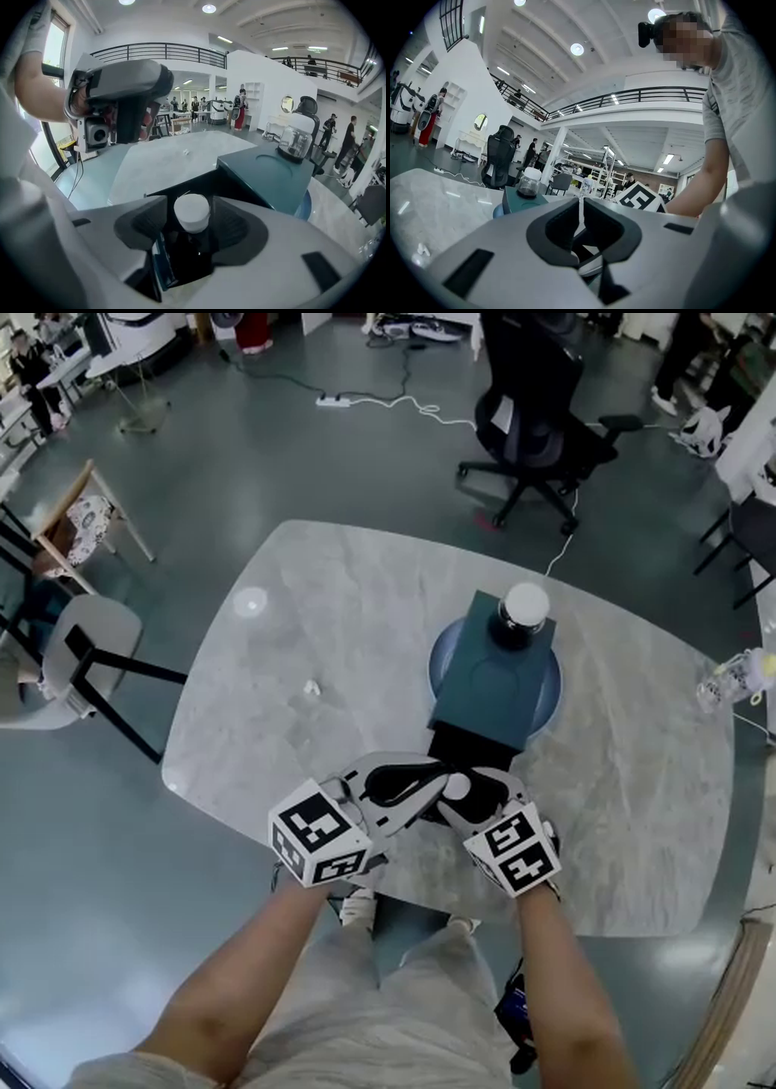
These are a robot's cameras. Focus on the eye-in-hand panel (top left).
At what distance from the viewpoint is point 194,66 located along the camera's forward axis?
9.801ft

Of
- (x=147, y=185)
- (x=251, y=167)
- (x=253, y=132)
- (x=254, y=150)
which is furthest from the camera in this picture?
(x=253, y=132)

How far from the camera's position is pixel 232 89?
11.714ft

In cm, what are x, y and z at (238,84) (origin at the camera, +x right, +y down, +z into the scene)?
(198.3, -304.9, 324.7)

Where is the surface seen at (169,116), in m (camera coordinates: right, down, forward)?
(-0.516, -0.850, 1.922)

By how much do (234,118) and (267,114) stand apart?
129.6 centimetres

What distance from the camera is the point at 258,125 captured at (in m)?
3.20

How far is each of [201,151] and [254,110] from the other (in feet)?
12.73

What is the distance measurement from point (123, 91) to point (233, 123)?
4.05 metres

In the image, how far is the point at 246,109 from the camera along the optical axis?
3171 mm

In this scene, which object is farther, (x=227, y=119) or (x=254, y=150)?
(x=227, y=119)

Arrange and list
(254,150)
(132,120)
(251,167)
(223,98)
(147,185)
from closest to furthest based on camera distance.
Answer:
(132,120) → (251,167) → (254,150) → (147,185) → (223,98)

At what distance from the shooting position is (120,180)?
0.25 m

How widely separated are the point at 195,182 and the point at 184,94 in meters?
5.28

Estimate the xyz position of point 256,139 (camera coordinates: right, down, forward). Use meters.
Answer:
(1.936, -0.455, 2.530)

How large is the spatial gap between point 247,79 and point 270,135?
2430 millimetres

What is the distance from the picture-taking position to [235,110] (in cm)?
318.1

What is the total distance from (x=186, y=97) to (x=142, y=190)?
17.182 feet

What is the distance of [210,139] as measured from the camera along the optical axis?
541 millimetres

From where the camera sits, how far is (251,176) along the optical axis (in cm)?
13.2

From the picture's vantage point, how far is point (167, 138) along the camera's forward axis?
57.7 cm

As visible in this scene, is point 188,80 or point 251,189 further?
point 188,80

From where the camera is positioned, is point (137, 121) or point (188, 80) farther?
point (188, 80)
